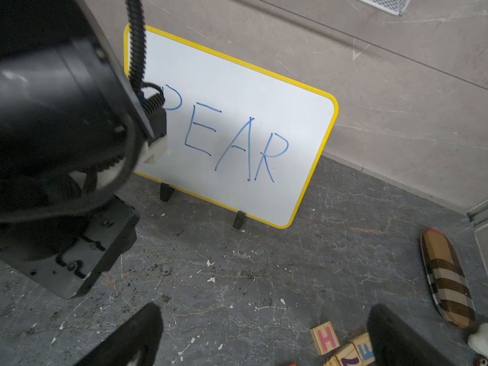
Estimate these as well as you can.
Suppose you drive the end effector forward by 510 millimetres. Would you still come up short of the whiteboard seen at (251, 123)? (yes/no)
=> No.
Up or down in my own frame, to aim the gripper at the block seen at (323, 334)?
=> Down.
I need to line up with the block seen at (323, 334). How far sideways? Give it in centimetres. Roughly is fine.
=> 8 centimetres right.
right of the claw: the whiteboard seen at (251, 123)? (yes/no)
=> No.
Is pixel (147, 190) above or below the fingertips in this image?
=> Above.
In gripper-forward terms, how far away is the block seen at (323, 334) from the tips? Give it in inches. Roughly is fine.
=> 5 inches.
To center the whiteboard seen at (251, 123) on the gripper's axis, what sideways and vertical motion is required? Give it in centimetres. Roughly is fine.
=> 3 centimetres left, 3 centimetres up.
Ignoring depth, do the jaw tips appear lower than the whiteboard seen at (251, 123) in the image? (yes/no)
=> Yes.
